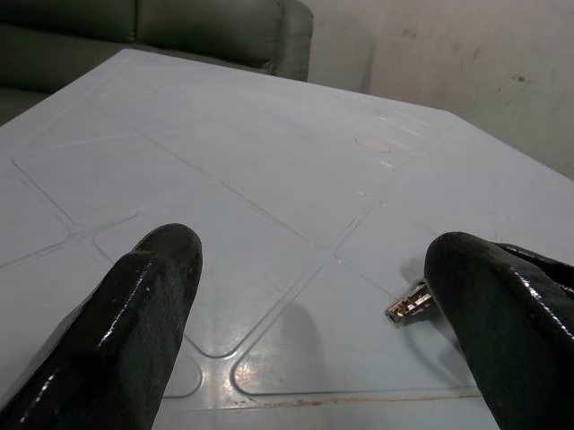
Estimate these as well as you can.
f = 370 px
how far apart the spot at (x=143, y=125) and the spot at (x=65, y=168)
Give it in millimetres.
124 millimetres
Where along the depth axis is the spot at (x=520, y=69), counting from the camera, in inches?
38.0 inches
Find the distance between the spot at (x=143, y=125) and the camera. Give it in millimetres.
368 millimetres
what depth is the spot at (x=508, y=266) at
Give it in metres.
0.075 metres
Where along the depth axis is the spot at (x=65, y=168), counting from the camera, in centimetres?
25.9 centimetres
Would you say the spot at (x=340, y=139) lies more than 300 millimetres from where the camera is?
yes
